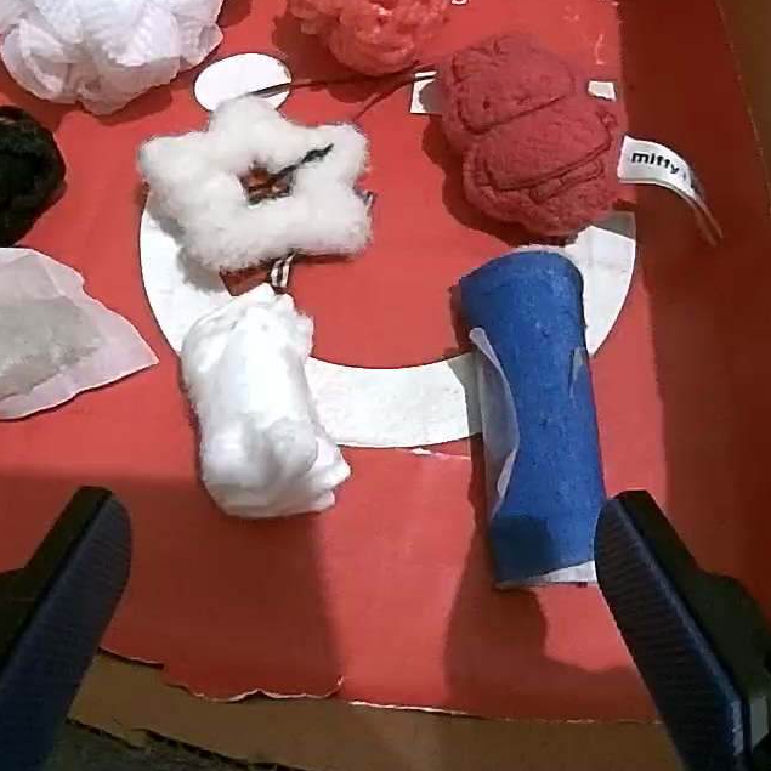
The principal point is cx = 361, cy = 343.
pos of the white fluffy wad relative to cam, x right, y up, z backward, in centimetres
(-2.1, -2.4, -15.4)
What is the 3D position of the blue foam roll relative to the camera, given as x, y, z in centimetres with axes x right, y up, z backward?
(3.7, -2.4, -15.3)
